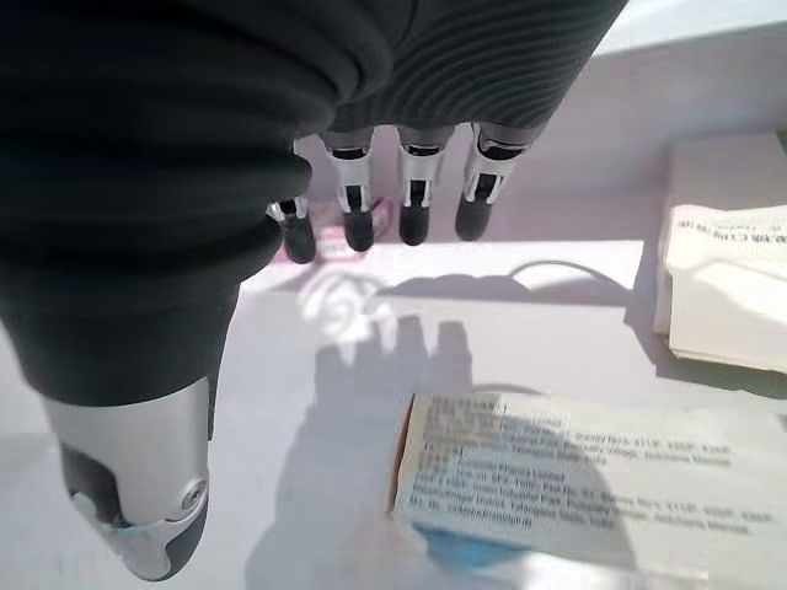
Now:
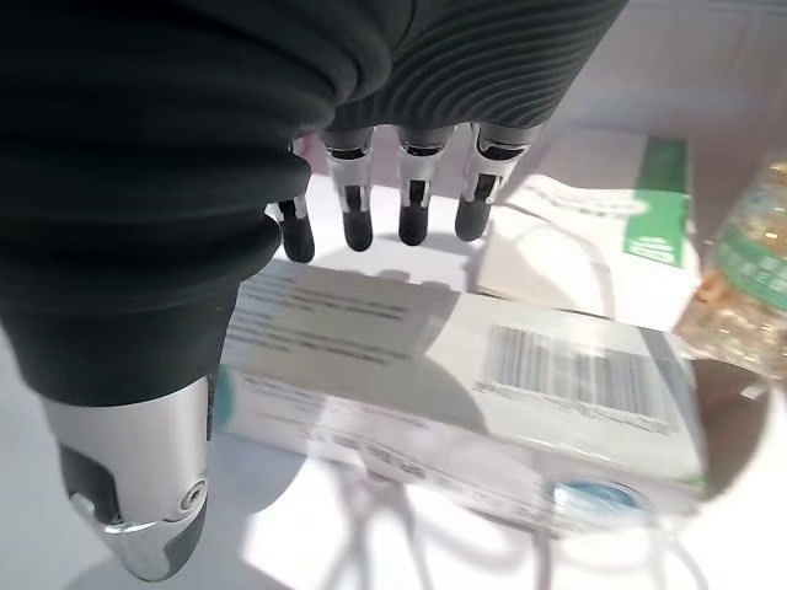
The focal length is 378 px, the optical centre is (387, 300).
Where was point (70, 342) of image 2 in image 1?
on the gripper
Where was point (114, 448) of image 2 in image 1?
on the gripper
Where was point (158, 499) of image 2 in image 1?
on the gripper
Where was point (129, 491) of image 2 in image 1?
on the gripper
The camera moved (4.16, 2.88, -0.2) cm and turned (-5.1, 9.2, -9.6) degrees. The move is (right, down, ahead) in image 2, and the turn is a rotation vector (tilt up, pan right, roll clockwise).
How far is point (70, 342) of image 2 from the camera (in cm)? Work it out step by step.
Same point in image 1: it moves with the camera, so can't triangulate
Estimated depth ≈ 4.6 cm
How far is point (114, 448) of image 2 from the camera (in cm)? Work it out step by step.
Same point in image 1: it moves with the camera, so can't triangulate
Estimated depth ≈ 5.5 cm
